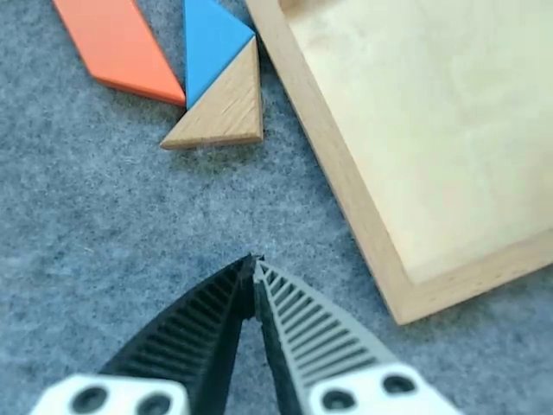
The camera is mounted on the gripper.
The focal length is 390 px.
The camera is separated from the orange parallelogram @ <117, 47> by thirteen centimetres.
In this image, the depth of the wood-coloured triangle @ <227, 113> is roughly thirteen centimetres.
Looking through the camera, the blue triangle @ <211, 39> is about thirteen centimetres away.
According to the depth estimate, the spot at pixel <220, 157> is fourteen centimetres from the camera.
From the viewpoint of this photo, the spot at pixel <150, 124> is fourteen centimetres away.
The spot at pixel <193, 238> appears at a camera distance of fourteen centimetres.
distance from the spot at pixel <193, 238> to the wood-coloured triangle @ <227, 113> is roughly four centimetres
